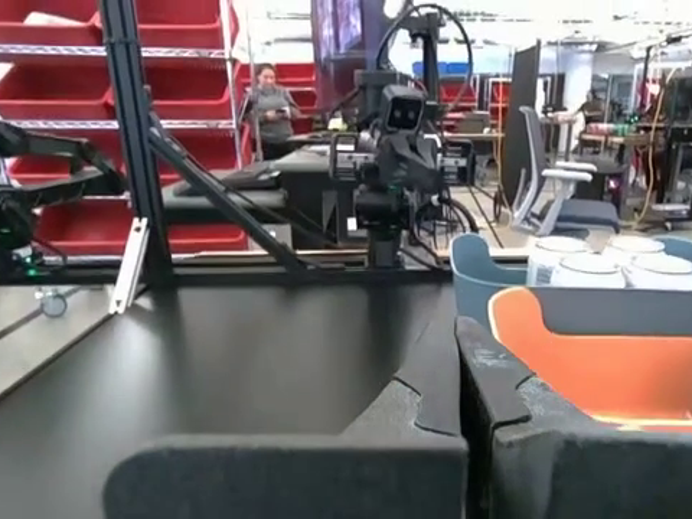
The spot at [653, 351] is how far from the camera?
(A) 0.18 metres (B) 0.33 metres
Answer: B
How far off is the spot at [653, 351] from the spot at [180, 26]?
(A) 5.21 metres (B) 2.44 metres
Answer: B
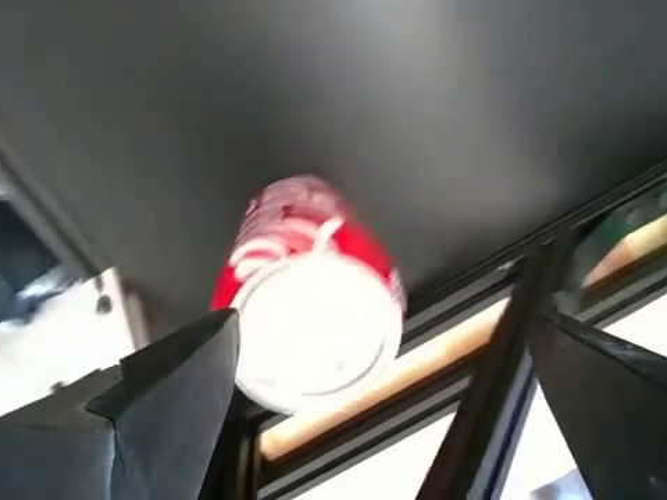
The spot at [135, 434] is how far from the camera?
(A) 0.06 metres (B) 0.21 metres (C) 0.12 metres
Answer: A
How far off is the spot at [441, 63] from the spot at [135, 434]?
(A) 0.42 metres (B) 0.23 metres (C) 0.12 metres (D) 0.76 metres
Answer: B
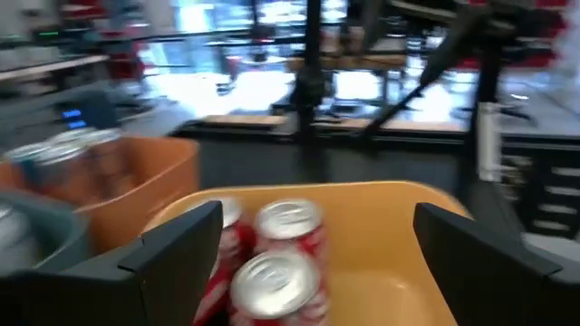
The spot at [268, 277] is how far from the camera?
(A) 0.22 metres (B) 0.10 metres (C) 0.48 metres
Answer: A
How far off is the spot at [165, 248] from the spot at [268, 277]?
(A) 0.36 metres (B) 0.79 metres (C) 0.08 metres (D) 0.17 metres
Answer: D
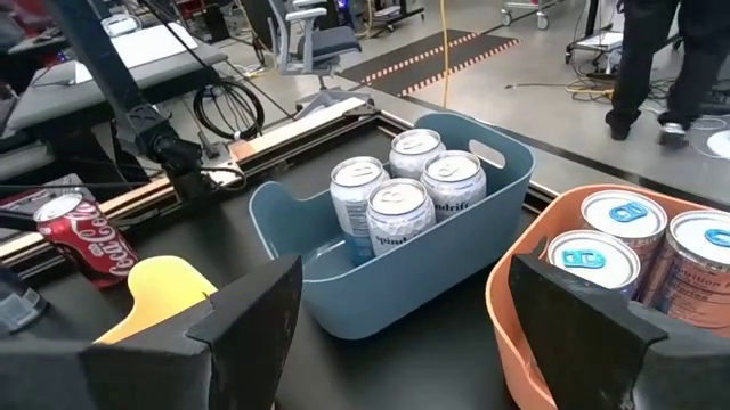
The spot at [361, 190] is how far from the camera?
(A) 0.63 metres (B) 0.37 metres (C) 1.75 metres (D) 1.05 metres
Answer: B
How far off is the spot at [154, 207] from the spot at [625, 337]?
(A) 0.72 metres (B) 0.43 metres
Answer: A
